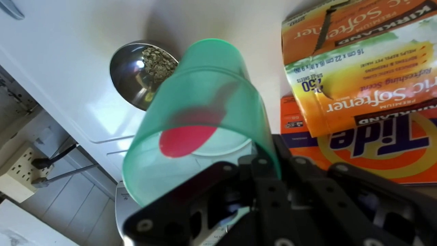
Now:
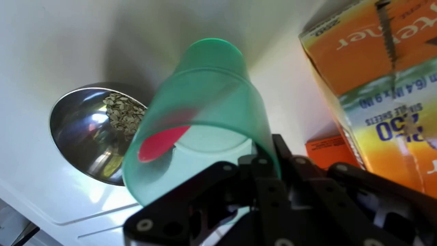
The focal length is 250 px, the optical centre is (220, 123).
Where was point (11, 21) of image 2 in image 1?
out of view
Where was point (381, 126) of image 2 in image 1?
[304, 83]
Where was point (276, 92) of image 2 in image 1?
[264, 59]
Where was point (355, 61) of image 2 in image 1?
[299, 47]
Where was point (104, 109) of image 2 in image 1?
[142, 58]
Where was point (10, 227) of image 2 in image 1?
[49, 143]
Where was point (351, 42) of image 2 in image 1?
[302, 35]
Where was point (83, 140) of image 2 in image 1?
[128, 78]
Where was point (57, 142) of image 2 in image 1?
[113, 77]
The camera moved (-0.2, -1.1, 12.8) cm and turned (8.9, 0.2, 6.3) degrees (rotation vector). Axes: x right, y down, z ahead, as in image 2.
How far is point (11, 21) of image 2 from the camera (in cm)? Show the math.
Match in image 1: out of view, so can't triangulate
Depth by eye ~ 25.0 cm
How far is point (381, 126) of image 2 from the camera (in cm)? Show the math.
Match in image 1: (304, 83)
Lens distortion: small
With the camera's turn undone = (304, 83) rotated by (-8.9, -0.2, -6.3) degrees = (299, 113)
Disparity in x = 299 - 381 = -82 px
Pixels from centre = 299 - 220 = 79 px
Depth = (focal length * move right - pixels from centre * move ahead) / disparity = (250 * (-0.2) - 79 * 12.8) / (-82) = (-50 - 1011.2) / (-82) = -1061.2 / (-82) = 12.9 cm
